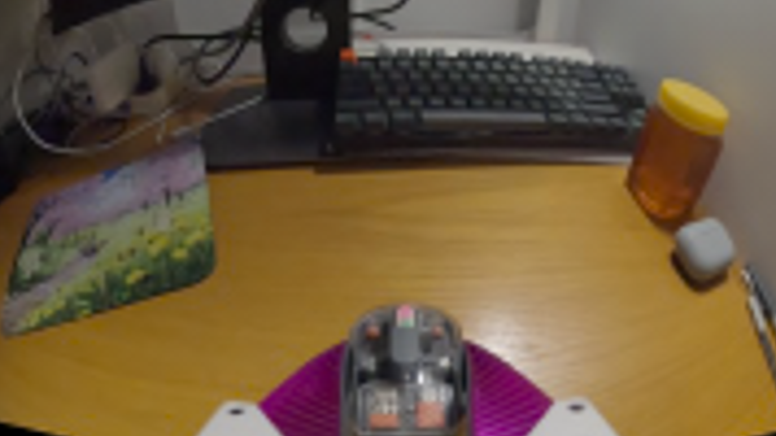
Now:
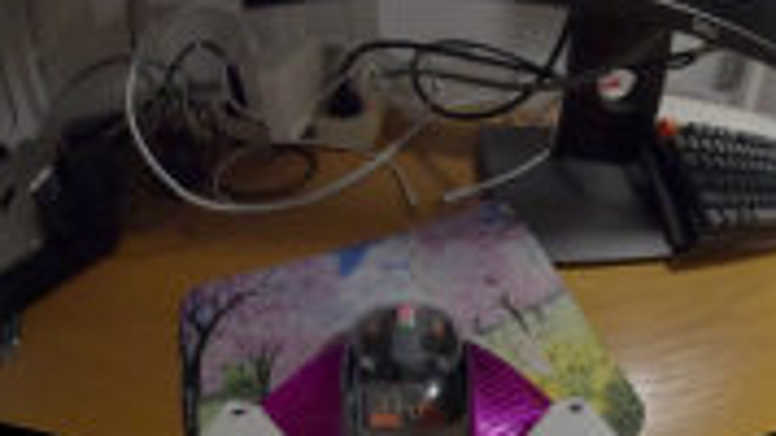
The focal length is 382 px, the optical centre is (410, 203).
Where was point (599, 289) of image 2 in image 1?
[237, 184]
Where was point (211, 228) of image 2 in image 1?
[60, 169]
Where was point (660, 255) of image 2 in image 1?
[306, 159]
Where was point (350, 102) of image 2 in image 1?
[148, 81]
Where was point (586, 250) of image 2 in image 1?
[237, 157]
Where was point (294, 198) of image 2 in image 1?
[104, 147]
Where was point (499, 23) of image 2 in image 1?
hidden
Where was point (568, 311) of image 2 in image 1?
[198, 195]
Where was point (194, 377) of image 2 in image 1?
[25, 239]
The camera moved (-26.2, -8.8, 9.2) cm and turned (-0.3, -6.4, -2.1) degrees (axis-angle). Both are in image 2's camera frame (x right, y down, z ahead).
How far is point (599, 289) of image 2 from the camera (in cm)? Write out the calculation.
In image 1: (237, 184)
Lens distortion: too large to triangulate
Estimated depth ≈ 25.2 cm
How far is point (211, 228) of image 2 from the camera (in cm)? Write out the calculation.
In image 1: (60, 169)
Lens distortion: too large to triangulate
Estimated depth ≈ 30.6 cm
